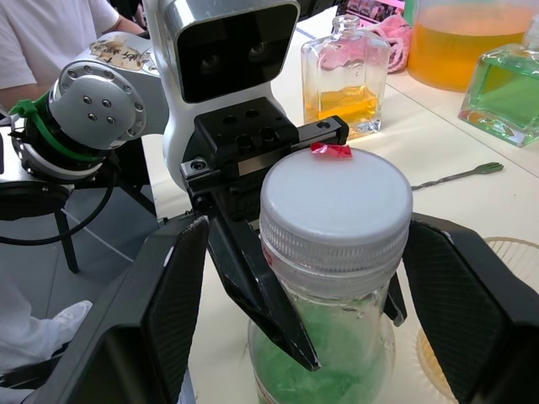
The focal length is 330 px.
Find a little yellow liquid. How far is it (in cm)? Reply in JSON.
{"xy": [354, 104], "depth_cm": 41.2}
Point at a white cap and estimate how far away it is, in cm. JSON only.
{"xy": [335, 215], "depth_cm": 7.8}
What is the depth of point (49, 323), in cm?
96.3
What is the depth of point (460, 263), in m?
0.068
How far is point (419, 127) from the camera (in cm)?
44.6
